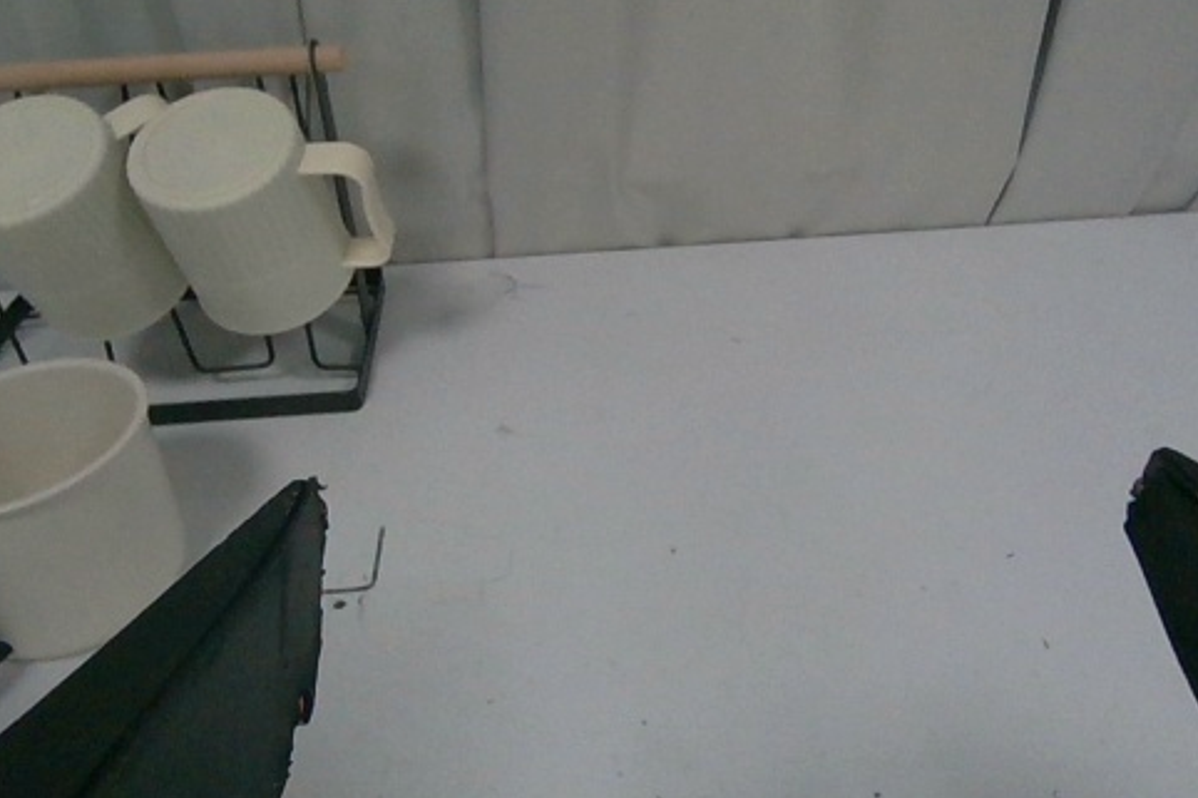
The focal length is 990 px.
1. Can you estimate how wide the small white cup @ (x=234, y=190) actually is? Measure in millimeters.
87
